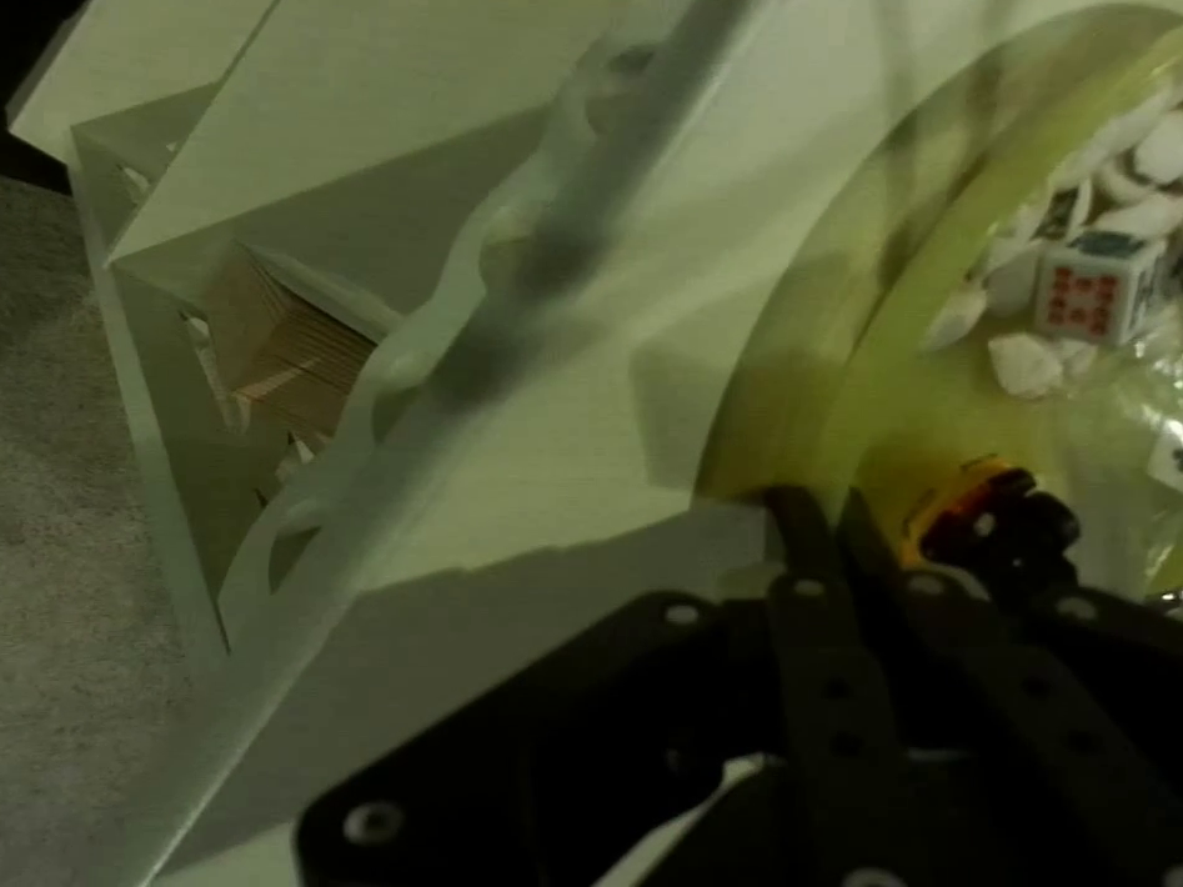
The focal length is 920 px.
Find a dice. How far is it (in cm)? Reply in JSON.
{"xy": [1101, 297], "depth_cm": 15.9}
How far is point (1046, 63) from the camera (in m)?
0.152
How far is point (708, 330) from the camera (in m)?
0.147
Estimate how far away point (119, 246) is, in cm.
40.3
